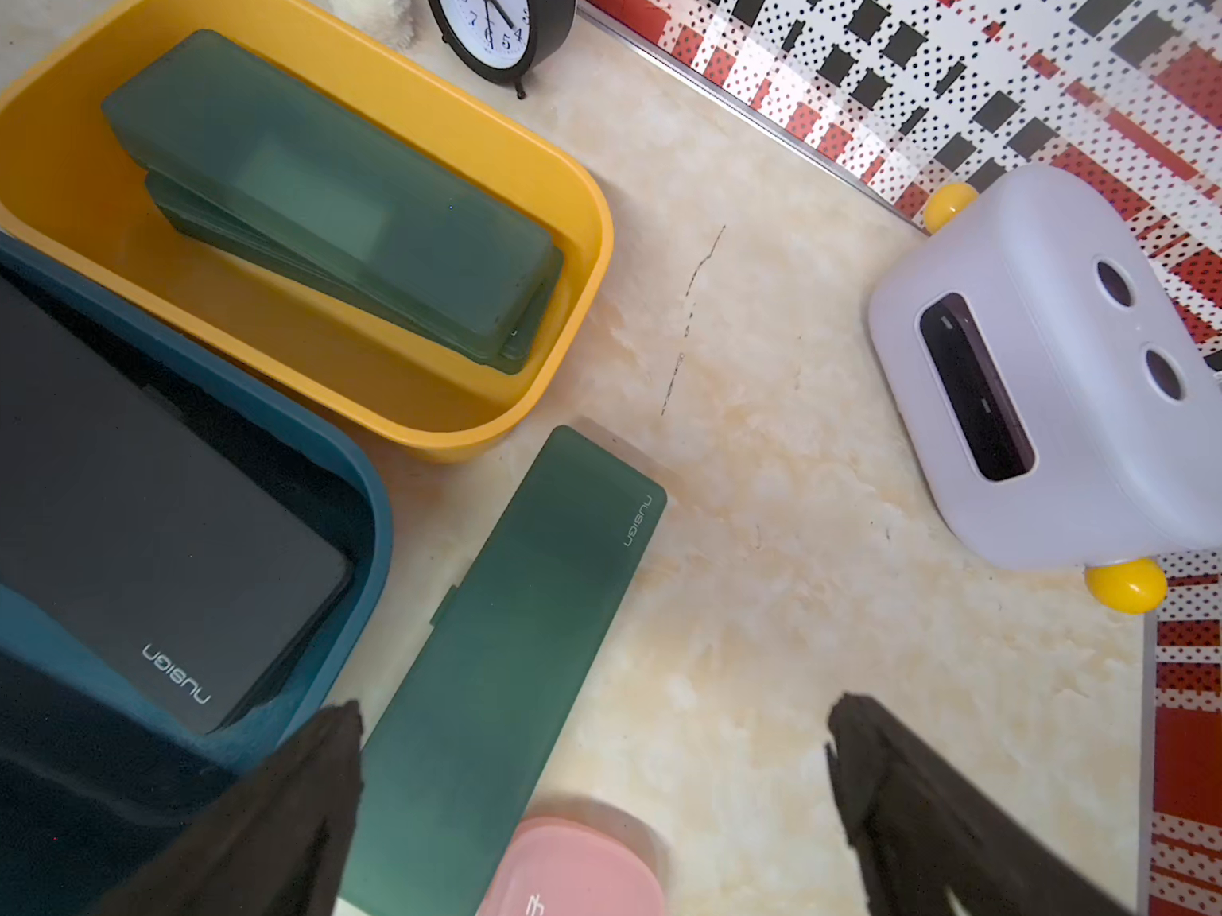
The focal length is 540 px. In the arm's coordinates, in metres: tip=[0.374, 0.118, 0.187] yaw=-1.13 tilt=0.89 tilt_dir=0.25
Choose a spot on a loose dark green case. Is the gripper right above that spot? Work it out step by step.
Loose dark green case: at (506, 657)
Going straight down, the gripper lands at: (508, 711)
Offset right in the image ≈ -0.003 m
Offset up in the image ≈ 0.020 m
Image right, in the arm's axes = (cos(yaw), sin(yaw)) = (cos(-1.13), sin(-1.13)) = (0.427, -0.904)
Image up, in the arm's axes = (-sin(yaw), cos(yaw)) = (0.904, 0.427)
Move = offset right × image right + offset up × image up = -0.003 × (0.427, -0.904) + 0.020 × (0.904, 0.427) = (0.017, 0.011) m
Target = tip + move = (0.374, 0.118) + (0.017, 0.011) = (0.391, 0.129) m
Distance to move = √(0.017² + 0.011²) = 0.02025 m
Lined up (within 0.02 m)? 0.02025 ≥ 0.02, so no
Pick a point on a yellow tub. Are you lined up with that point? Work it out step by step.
Yellow tub: at (37, 180)
Going straight down, the gripper lands at: (508, 711)
Offset right in the image ≈ -0.221 m
Offset up in the image ≈ 0.194 m
Image right, in the arm's axes = (cos(yaw), sin(yaw)) = (cos(-1.13), sin(-1.13)) = (0.427, -0.904)
Image up, in the arm's axes = (-sin(yaw), cos(yaw)) = (0.904, 0.427)
Move = offset right × image right + offset up × image up = -0.221 × (0.427, -0.904) + 0.194 × (0.904, 0.427) = (0.081, 0.283) m
Target = tip + move = (0.374, 0.118) + (0.081, 0.283) = (0.455, 0.401) m
Distance to move = √(0.081² + 0.283²) = 0.294 m
Lined up (within 0.02 m)? 0.294 ≥ 0.02, so no
